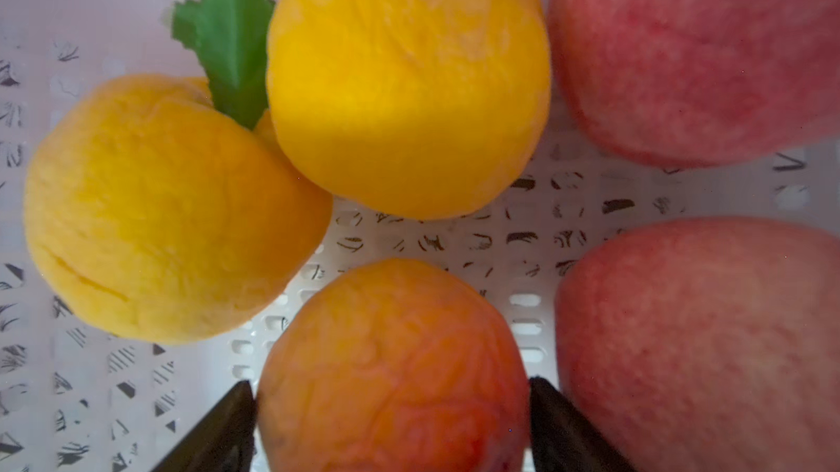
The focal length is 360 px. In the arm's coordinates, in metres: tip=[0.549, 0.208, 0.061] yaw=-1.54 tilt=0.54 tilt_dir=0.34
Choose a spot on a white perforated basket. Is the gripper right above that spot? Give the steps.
White perforated basket: pixel (39, 410)
Spot straight below the gripper: (392, 403)
Error right in the image ≈ -0.101 m
Error up in the image ≈ -0.006 m
Image right, in the arm's axes = (cos(yaw), sin(yaw)) = (cos(-1.54), sin(-1.54)) = (0.031, -1.000)
Image up, in the arm's axes = (-sin(yaw), cos(yaw)) = (1.000, 0.031)
Move = error right × image right + error up × image up = -0.101 × (0.031, -1.000) + (-0.006) × (1.000, 0.031) = (-0.009, 0.101) m
Target = tip + move = (0.549, 0.208) + (-0.009, 0.101) = (0.540, 0.309) m
Distance to move = √((-0.009)² + 0.101²) = 0.101 m
Lined up (within 0.02 m)? 0.101 ≥ 0.02, so no
